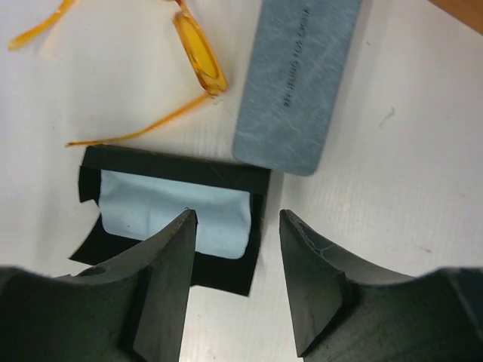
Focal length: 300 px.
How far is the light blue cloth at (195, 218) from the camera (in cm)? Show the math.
True size ≈ 14.1 cm
Edge pixels: (99, 204), (250, 227)
Size in the image = √((250 − 99)² + (227 − 204)²) = 153 px
Distance = focal length × true size ÷ size in the image = 300 × 14.1 ÷ 153 = 27.6 cm
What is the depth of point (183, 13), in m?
0.220
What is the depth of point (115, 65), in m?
0.264
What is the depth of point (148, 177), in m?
0.263
